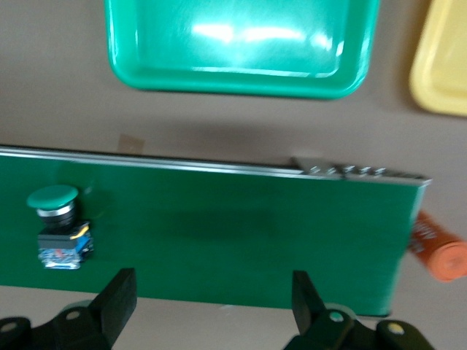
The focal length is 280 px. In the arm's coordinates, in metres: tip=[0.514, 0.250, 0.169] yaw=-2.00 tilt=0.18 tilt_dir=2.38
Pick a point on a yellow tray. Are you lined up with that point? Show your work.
Yellow tray: pixel (438, 76)
Spot straight below the gripper: (229, 208)
Offset right in the image ~ 0.214 m
Offset up in the image ~ 0.119 m
Image right, in the arm's axes = (cos(yaw), sin(yaw)) = (cos(-2.00), sin(-2.00)) = (-0.416, -0.909)
Image up, in the arm's axes = (-sin(yaw), cos(yaw)) = (0.909, -0.416)
Move = offset right * image right + offset up * image up = 0.214 * (-0.416, -0.909) + 0.119 * (0.909, -0.416) = (0.019, -0.244) m
New position = tip + move = (0.514, 0.250) + (0.019, -0.244) = (0.533, 0.006) m
Distance to move = sqrt(0.019**2 + (-0.244)**2) = 0.245 m
Lined up (within 0.02 m)? 0.245 >= 0.02, so no
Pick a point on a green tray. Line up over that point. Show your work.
Green tray: pixel (278, 47)
Spot straight below the gripper: (229, 208)
Offset right in the image ~ 0.049 m
Offset up in the image ~ 0.149 m
Image right, in the arm's axes = (cos(yaw), sin(yaw)) = (cos(-2.00), sin(-2.00)) = (-0.416, -0.909)
Image up, in the arm's axes = (-sin(yaw), cos(yaw)) = (0.909, -0.416)
Move = offset right * image right + offset up * image up = 0.049 * (-0.416, -0.909) + 0.149 * (0.909, -0.416) = (0.115, -0.107) m
New position = tip + move = (0.514, 0.250) + (0.115, -0.107) = (0.629, 0.143) m
Distance to move = sqrt(0.115**2 + (-0.107)**2) = 0.157 m
Already lined up (within 0.02 m)? 0.157 >= 0.02, so no
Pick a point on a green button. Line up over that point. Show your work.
Green button: pixel (52, 197)
Spot straight below the gripper: (229, 208)
Offset right in the image ~ -0.157 m
Offset up in the image ~ 0.017 m
Image right, in the arm's axes = (cos(yaw), sin(yaw)) = (cos(-2.00), sin(-2.00)) = (-0.416, -0.909)
Image up, in the arm's axes = (-sin(yaw), cos(yaw)) = (0.909, -0.416)
Move = offset right * image right + offset up * image up = -0.157 * (-0.416, -0.909) + 0.017 * (0.909, -0.416) = (0.081, 0.136) m
New position = tip + move = (0.514, 0.250) + (0.081, 0.136) = (0.595, 0.386) m
Distance to move = sqrt(0.081**2 + 0.136**2) = 0.158 m
Already lined up (within 0.02 m)? 0.158 >= 0.02, so no
